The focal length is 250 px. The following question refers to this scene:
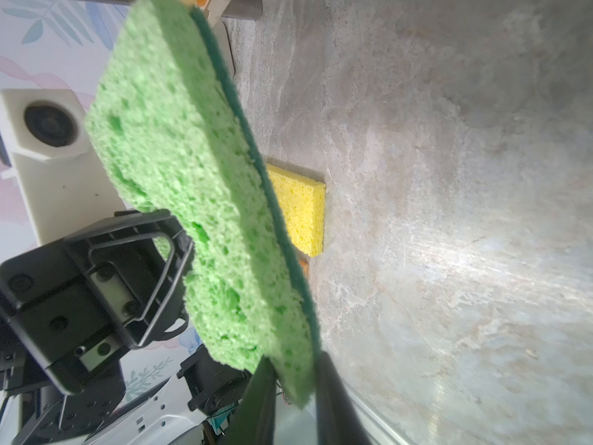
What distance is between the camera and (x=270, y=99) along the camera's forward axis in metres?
0.28

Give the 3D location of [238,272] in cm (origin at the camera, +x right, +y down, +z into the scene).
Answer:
(-1.8, 1.4, 7.7)

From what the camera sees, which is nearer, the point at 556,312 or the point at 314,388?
the point at 314,388

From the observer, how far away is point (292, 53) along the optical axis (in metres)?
0.23

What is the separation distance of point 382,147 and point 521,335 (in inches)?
5.59

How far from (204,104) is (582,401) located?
228 mm

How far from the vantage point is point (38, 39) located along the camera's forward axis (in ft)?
1.37

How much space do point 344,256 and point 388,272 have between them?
5.1 centimetres

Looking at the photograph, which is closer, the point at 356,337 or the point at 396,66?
the point at 396,66

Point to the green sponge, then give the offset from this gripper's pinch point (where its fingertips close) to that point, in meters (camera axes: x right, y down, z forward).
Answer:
(189, 173), offset (-0.030, -0.064, -0.021)

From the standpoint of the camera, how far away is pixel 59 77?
0.44m

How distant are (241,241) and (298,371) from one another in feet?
0.14

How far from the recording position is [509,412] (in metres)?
0.17

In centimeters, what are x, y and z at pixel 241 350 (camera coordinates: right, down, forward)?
(-2.1, 4.6, 9.5)

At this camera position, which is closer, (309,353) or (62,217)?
(309,353)

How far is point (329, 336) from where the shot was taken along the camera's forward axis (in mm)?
316

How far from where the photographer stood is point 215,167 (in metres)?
0.07

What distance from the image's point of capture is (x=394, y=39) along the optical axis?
0.16 meters
